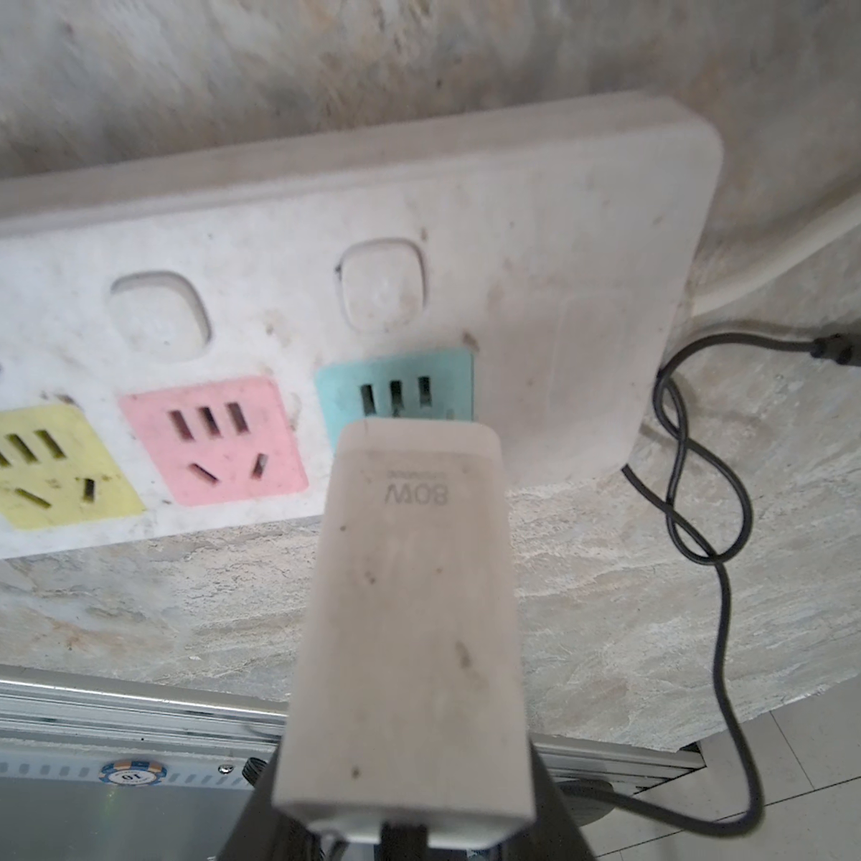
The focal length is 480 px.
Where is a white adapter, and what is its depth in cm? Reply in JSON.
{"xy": [405, 737], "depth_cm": 6.6}
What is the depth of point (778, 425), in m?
0.17
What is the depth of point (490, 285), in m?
0.09
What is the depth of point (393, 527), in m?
0.08
